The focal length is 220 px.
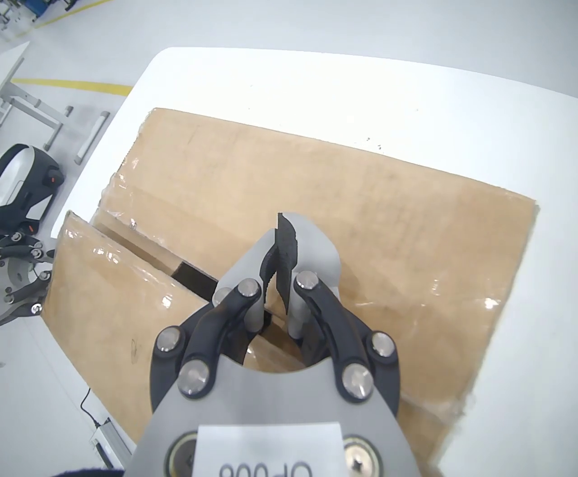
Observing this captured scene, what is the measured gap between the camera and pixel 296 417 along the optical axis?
50 millimetres

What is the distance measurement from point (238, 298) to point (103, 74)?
9.021ft

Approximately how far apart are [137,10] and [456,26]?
9.299 feet

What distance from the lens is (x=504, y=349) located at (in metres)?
0.199

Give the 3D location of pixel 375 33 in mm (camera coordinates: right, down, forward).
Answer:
(507, -1023, 1056)

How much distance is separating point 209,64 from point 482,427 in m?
0.726

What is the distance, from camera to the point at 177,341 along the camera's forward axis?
6.8 centimetres

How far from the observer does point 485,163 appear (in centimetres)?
24.5

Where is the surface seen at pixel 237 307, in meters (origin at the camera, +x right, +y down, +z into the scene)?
(-0.015, 0.028, 0.077)

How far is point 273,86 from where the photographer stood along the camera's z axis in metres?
0.388

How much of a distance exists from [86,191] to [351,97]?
0.612 metres

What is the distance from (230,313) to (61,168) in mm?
2398

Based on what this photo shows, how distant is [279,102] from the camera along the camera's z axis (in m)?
0.374

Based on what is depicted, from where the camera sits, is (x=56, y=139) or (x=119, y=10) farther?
(x=119, y=10)

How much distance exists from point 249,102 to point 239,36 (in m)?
1.444

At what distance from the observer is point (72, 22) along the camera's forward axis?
8.792ft

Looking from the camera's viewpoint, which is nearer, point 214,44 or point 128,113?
point 128,113

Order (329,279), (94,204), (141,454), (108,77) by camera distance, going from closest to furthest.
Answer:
(141,454) → (329,279) → (94,204) → (108,77)

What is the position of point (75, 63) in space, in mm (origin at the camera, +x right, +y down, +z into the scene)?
(-2224, -1811, 2154)

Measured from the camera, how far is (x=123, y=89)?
5.407 ft

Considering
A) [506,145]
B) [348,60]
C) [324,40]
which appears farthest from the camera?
[324,40]

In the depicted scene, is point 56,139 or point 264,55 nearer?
point 264,55

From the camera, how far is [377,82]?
31.8 centimetres
